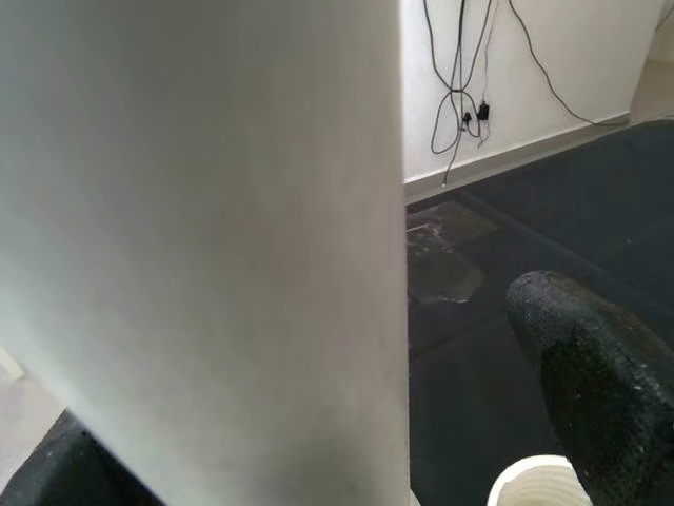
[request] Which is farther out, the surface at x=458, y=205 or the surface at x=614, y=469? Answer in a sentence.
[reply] For the surface at x=458, y=205 versus the surface at x=614, y=469, the deeper object is the surface at x=458, y=205.
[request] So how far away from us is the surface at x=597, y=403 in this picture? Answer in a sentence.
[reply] In this image, the depth of the surface at x=597, y=403 is roughly 0.067 metres.
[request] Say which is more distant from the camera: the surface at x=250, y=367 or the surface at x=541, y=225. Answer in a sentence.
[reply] Of the surface at x=250, y=367 and the surface at x=541, y=225, the one sitting further away is the surface at x=541, y=225.
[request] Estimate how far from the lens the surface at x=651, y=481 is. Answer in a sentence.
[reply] From the lens, the surface at x=651, y=481 is about 0.062 metres away.
